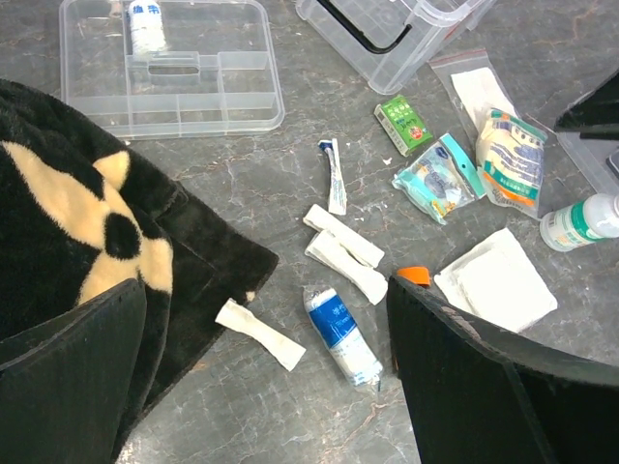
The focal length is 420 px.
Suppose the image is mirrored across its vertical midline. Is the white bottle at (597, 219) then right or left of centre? left
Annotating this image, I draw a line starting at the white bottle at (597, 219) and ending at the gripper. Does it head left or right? left
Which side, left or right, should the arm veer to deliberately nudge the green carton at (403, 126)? right
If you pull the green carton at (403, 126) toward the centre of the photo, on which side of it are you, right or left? left
